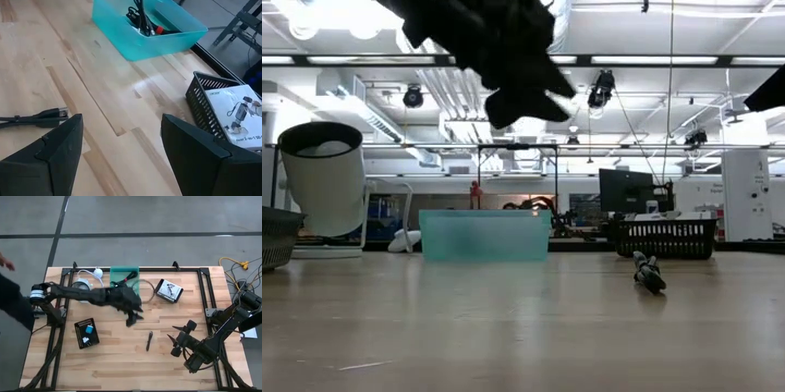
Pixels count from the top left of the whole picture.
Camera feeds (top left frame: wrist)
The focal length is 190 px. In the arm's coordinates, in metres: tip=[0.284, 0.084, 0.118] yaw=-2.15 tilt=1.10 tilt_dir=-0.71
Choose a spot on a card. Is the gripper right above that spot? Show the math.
Card: pixel (247, 118)
Where the gripper would land: (85, 187)
Offset right in the image ≈ 0.245 m
Offset up in the image ≈ 0.108 m
Image right, in the arm's axes = (cos(yaw), sin(yaw)) = (cos(-2.15), sin(-2.15)) = (-0.547, -0.837)
Image up, in the arm's axes = (-sin(yaw), cos(yaw)) = (0.837, -0.547)
Move = offset right · image right + offset up · image up = 0.245 · (-0.547, -0.837) + 0.108 · (0.837, -0.547) = (-0.044, -0.264) m
Target = tip + move = (0.284, 0.084) + (-0.044, -0.264) = (0.240, -0.180) m
Distance to move = √((-0.044)² + (-0.264)²) = 0.268 m
Lined up (within 0.02 m)? 0.268 ≥ 0.02, so no
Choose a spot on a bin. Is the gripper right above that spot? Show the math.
Bin: pixel (155, 44)
Where the gripper would land: (85, 187)
Offset right in the image ≈ 0.116 m
Offset up in the image ≈ 0.269 m
Image right, in the arm's axes = (cos(yaw), sin(yaw)) = (cos(-2.15), sin(-2.15)) = (-0.547, -0.837)
Image up, in the arm's axes = (-sin(yaw), cos(yaw)) = (0.837, -0.547)
Move = offset right · image right + offset up · image up = 0.116 · (-0.547, -0.837) + 0.269 · (0.837, -0.547) = (0.162, -0.244) m
Target = tip + move = (0.284, 0.084) + (0.162, -0.244) = (0.446, -0.160) m
Distance to move = √(0.162² + (-0.244)²) = 0.293 m
Lined up (within 0.02 m)? 0.293 ≥ 0.02, so no
